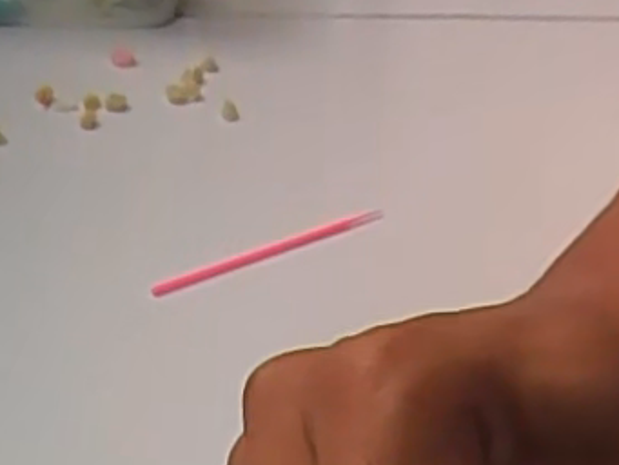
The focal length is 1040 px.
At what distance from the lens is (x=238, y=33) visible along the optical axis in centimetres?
55.0

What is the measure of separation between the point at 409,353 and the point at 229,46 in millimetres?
363

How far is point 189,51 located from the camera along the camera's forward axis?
0.508 m

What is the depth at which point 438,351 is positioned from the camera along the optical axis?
0.191 m

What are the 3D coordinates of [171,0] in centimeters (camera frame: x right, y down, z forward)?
(-7.2, -12.1, 54.3)

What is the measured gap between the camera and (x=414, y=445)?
0.179 metres

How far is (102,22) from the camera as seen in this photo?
546mm

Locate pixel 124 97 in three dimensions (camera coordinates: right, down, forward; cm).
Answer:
(-8.3, -6.1, 46.2)

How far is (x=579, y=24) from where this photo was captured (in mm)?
569

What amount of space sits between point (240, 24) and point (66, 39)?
0.094 meters

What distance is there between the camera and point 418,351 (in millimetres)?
190

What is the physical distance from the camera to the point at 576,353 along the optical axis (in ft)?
0.668

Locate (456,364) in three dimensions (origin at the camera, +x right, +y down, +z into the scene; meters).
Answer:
(0.025, 0.023, 0.189)

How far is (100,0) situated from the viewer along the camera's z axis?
0.539 meters
